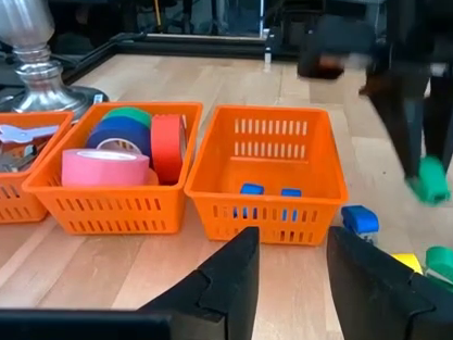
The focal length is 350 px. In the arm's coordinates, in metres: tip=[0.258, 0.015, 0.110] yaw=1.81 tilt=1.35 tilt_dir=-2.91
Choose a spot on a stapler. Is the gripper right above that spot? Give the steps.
Stapler: at (431, 183)
Spot straight below the gripper: below the image
Offset right in the image ≈ 0.114 m
Offset up in the image ≈ 0.129 m
Image right, in the arm's axes = (cos(yaw), sin(yaw)) = (cos(1.81), sin(1.81)) = (-0.237, 0.972)
Image up, in the arm's axes = (-sin(yaw), cos(yaw)) = (-0.972, -0.237)
Move = offset right × image right + offset up × image up = 0.114 × (-0.237, 0.972) + 0.129 × (-0.972, -0.237) = (-0.152, 0.080) m
Goal = tip + move = (0.258, 0.015) + (-0.152, 0.080) = (0.106, 0.095) m
Distance to move = √((-0.152)² + 0.080²) = 0.172 m
Lined up (within 0.02 m)? 0.172 ≥ 0.02, so no
